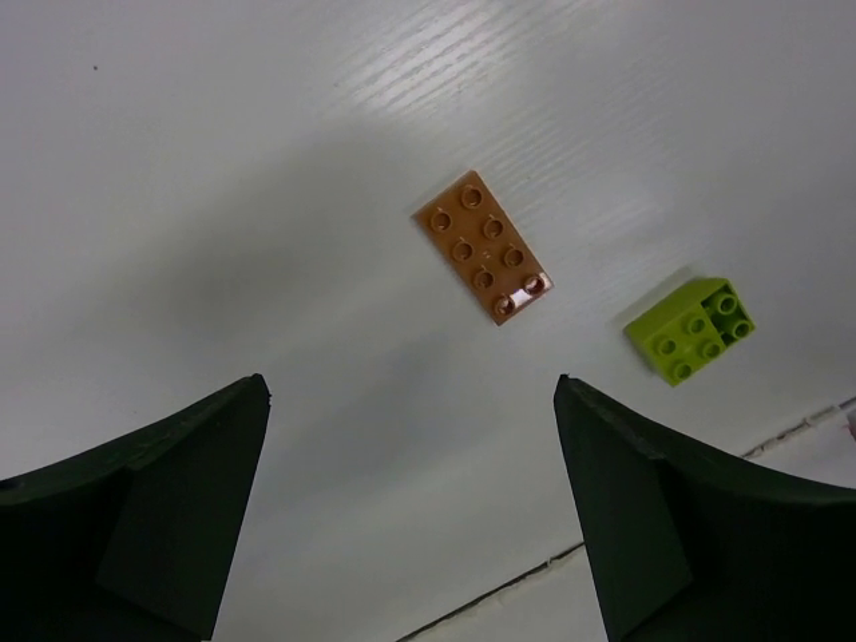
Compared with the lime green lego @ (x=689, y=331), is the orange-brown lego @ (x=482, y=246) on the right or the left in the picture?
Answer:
left
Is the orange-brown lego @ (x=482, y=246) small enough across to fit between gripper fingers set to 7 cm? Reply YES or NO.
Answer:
YES
